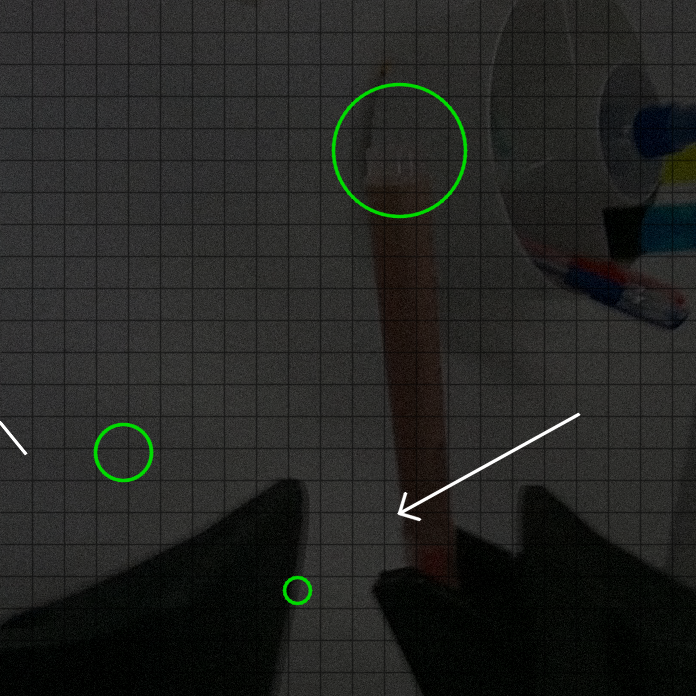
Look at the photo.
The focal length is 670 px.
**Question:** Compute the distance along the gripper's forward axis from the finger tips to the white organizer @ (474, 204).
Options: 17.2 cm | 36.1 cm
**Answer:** 17.2 cm

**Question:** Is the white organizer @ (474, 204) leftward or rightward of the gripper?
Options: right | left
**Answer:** right

